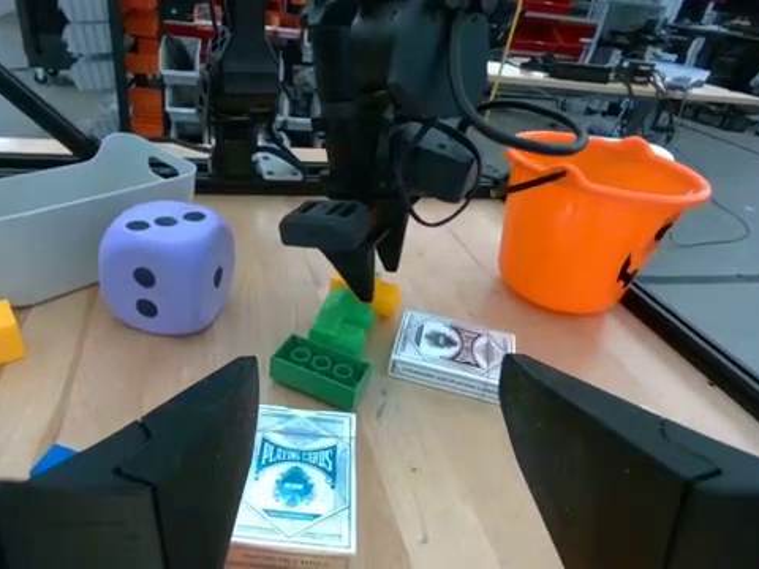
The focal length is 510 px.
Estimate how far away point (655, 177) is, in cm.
46.9
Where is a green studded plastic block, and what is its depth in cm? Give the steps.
Location: (345, 318)
Edge pixels: (319, 311), (368, 329)
Size in the image = sqrt((368 - 319)^2 + (329 - 311)^2) = 52 px
Actual size: about 4.1 cm
Depth = focal length * actual size / size in the image = 510 * 4.1 / 52 = 40.2 cm
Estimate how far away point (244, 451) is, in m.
0.092
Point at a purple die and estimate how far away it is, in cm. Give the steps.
Location: (165, 263)
Edge pixels: (100, 267), (233, 267)
Size in the image = 233 - 100 = 133 px
Actual size: about 9.8 cm
Depth = focal length * actual size / size in the image = 510 * 9.8 / 133 = 37.6 cm
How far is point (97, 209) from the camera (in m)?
0.397
